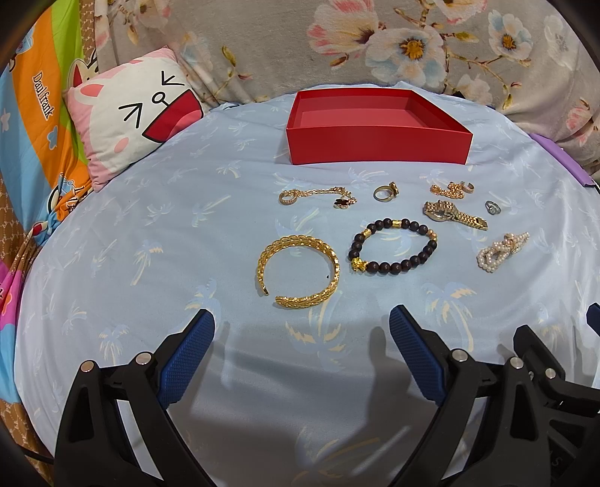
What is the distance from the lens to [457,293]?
13.0 centimetres

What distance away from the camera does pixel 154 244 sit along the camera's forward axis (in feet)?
0.67

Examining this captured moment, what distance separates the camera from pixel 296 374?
0.371ft

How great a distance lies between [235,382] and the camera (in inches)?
4.38

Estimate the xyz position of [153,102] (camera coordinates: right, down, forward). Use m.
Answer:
(-0.351, -0.337, 0.393)

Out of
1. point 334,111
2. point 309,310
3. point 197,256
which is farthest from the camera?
point 334,111

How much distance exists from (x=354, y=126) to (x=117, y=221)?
1.109ft

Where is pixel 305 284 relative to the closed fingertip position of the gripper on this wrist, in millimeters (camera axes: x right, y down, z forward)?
(4, -7, 24)

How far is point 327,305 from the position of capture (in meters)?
0.14

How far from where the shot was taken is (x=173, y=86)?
0.42 metres

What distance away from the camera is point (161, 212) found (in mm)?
244

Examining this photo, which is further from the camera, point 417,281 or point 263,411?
point 417,281

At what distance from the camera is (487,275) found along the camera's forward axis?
133 millimetres

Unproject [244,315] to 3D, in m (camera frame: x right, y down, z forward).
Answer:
(-0.037, 0.047, 0.143)

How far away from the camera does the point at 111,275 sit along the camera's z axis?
0.592 feet

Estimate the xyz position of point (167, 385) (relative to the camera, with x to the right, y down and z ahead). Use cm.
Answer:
(-4.7, 5.0, 6.0)

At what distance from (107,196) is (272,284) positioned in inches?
16.26

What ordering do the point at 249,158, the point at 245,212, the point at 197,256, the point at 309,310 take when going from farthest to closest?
the point at 249,158 > the point at 245,212 > the point at 197,256 > the point at 309,310

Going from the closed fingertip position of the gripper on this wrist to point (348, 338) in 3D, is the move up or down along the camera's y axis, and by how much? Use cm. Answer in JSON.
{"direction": "down", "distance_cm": 2.0}

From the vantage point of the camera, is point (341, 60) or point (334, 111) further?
point (341, 60)

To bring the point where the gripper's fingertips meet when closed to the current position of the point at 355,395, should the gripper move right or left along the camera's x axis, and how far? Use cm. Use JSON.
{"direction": "right", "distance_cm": 2.9}

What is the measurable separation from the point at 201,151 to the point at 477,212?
16.66 inches

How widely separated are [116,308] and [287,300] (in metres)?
0.16

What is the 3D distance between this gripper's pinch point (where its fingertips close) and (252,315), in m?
0.04

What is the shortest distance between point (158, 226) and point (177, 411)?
0.20 m

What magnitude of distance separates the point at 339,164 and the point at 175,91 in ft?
1.63
